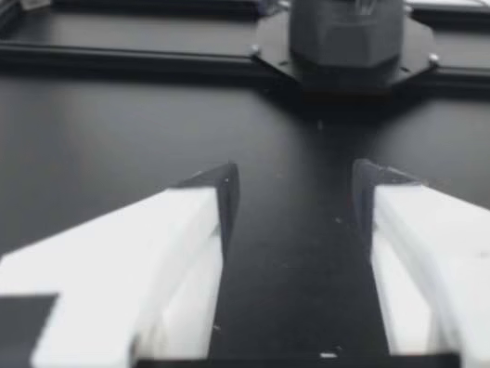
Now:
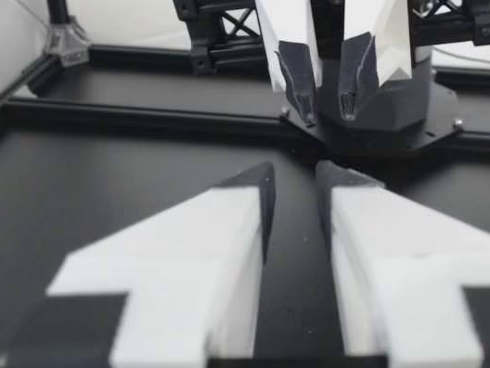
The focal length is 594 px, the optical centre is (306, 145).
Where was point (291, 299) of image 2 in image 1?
[266, 235]
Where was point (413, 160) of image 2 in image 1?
[388, 96]
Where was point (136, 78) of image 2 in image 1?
[102, 20]
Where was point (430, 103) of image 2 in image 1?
[404, 38]
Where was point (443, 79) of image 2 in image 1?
[415, 15]
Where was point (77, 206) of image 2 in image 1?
[43, 150]
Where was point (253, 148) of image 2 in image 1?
[225, 88]
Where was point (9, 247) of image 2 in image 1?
out of view
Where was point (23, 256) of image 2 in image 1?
out of view
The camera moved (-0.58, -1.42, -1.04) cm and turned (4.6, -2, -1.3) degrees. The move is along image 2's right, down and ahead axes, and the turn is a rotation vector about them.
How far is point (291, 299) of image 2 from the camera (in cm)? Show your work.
Match in image 1: (266, 235)
Lens distortion: small
With the camera's turn undone = (266, 235) rotated by (-4.6, 2, 1.3) degrees = (284, 284)
Shift in y = 284 - 299 = -15 px
Pixels from centre = 284 - 145 = 139 px
Depth = (focal length · move down - pixels from centre · move ahead) / shift = (594 · (-1.42) - 139 · (-1.04)) / (-15) = (-843.48 - (-144.56)) / (-15) = -698.92 / (-15) = 46.6 cm
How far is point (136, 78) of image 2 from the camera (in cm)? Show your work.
Match in image 1: (102, 20)
Lens distortion: small
With the camera's turn undone = (102, 20) rotated by (-4.6, 2, 1.3) degrees = (130, 66)
Shift in y = 66 - 78 = -12 px
Pixels from centre = 66 - 145 = -79 px
Depth = (focal length · move down - pixels from centre · move ahead) / shift = (594 · (-1.42) - (-79) · (-1.04)) / (-12) = (-843.48 - 82.16) / (-12) = -925.64 / (-12) = 77.1 cm
